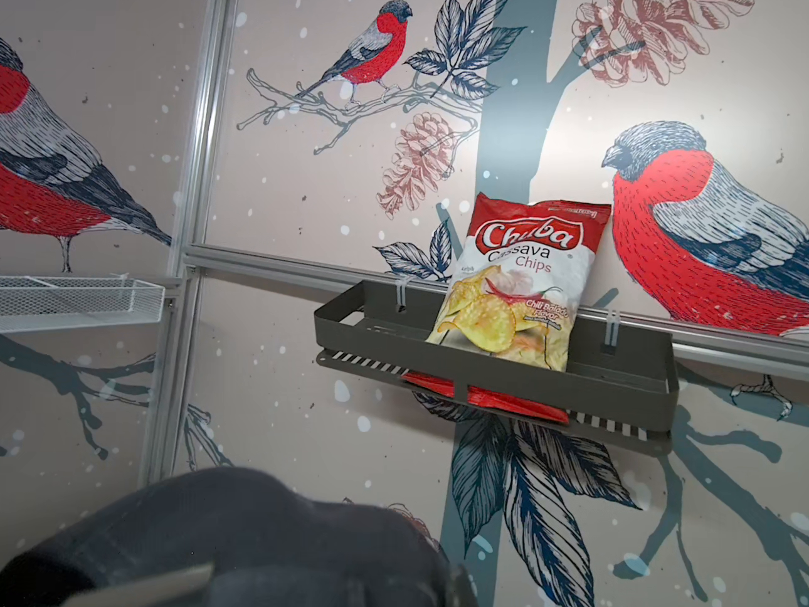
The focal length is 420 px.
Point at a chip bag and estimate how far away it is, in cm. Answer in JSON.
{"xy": [518, 281], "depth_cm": 48.4}
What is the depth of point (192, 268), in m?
0.795
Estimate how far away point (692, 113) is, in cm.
53.2
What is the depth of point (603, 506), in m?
0.544
